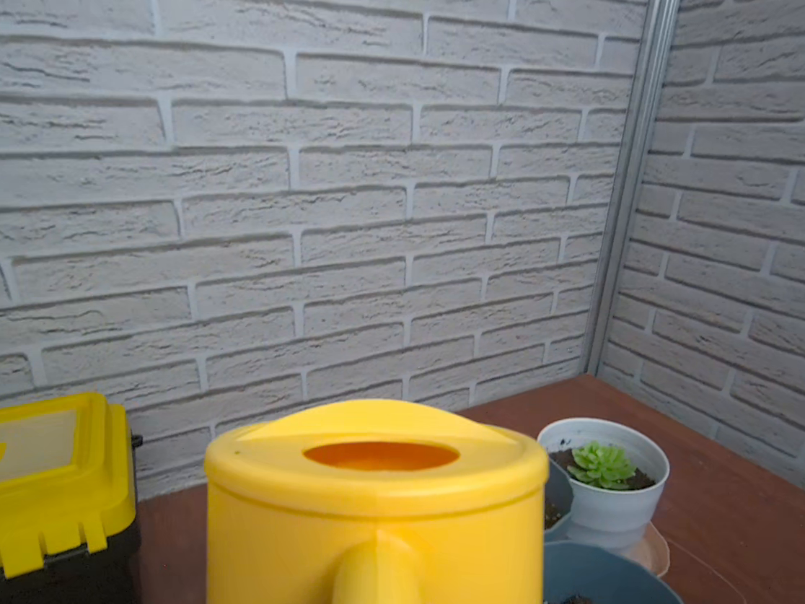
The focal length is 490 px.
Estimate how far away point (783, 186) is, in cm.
65.7
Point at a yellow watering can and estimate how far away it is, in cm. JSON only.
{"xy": [378, 503], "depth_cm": 7.7}
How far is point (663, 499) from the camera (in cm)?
61.1
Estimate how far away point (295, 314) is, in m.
0.664
